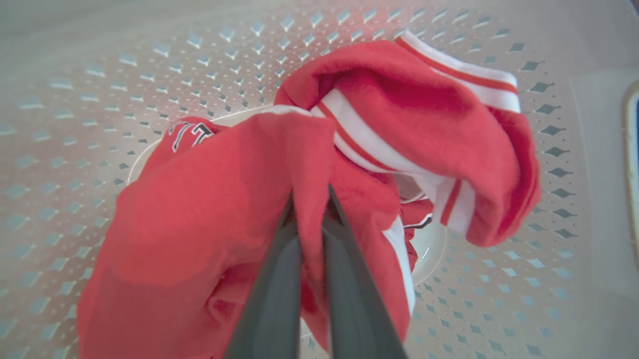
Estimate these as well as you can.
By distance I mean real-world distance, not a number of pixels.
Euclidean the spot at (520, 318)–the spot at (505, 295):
0.017 m
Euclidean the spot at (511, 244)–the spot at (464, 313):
0.061 m
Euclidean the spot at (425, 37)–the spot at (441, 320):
0.194 m
